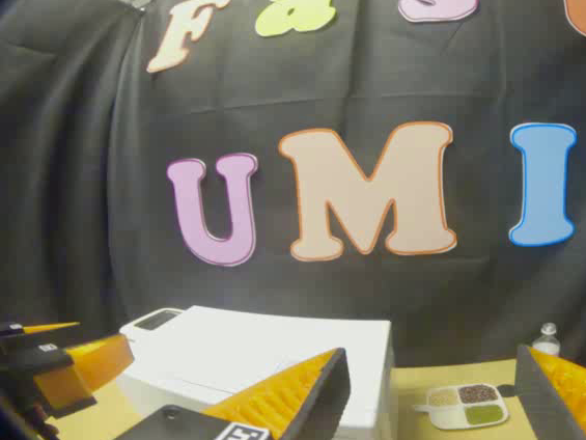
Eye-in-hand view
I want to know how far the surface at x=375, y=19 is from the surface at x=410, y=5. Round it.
9 centimeters

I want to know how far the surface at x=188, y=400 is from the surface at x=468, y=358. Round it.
66 centimeters

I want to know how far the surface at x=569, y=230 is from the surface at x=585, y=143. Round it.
23 centimeters

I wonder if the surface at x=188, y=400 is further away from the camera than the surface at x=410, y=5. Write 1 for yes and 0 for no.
0

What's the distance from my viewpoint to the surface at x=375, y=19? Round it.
62 centimeters

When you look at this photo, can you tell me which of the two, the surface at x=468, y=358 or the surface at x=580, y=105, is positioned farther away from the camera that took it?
the surface at x=468, y=358

